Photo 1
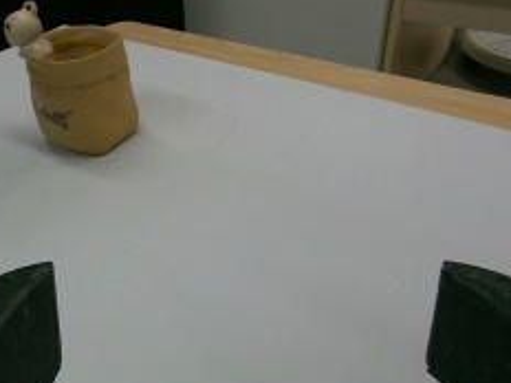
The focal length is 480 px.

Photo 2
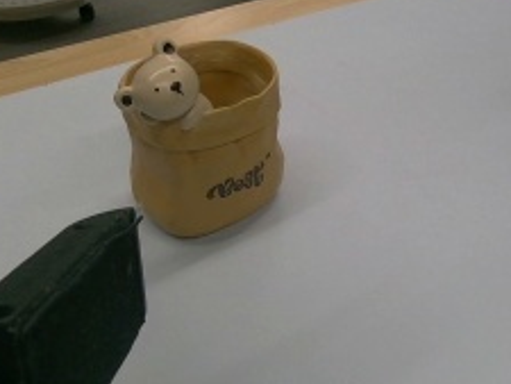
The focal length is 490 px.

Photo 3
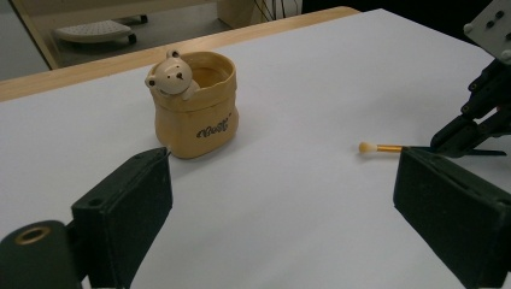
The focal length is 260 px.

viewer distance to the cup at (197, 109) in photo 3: 0.222 m.
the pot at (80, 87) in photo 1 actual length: 0.105 m.
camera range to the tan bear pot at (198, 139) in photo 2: 0.224 m.
